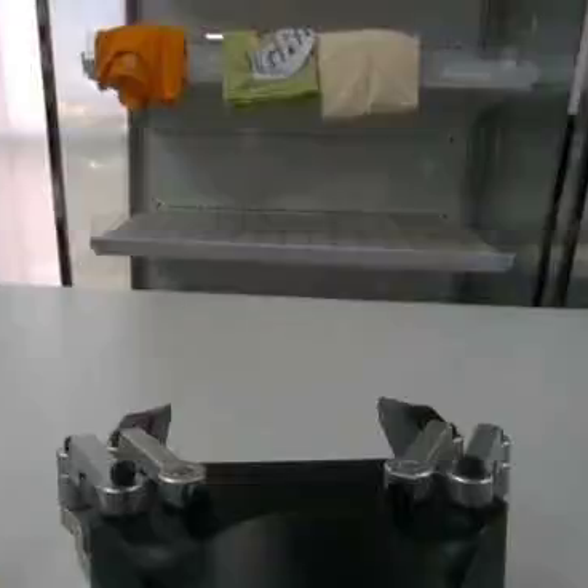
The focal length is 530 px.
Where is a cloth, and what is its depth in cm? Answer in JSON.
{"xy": [368, 59], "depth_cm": 100.3}
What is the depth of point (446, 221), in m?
1.394
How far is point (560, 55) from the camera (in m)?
0.940
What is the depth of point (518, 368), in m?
0.438
